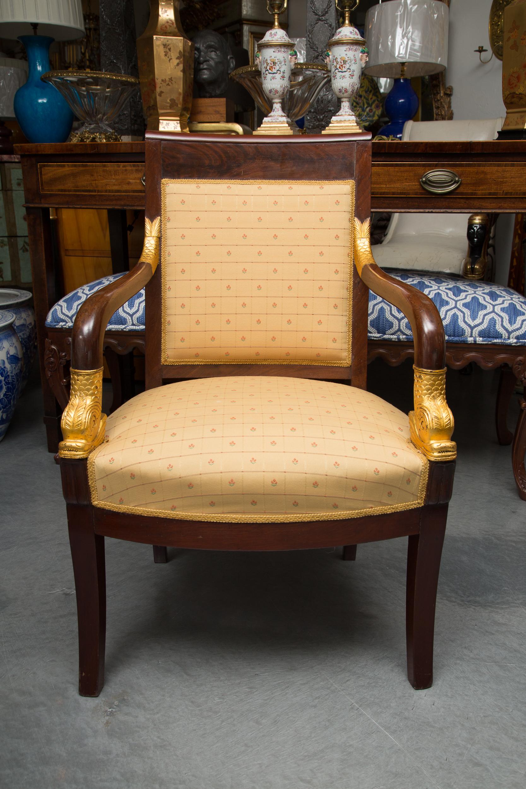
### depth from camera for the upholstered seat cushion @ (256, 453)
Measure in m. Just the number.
1.54

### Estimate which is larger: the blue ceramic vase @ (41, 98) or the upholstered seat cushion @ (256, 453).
upholstered seat cushion

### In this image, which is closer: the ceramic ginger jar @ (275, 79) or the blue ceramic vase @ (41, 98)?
ceramic ginger jar

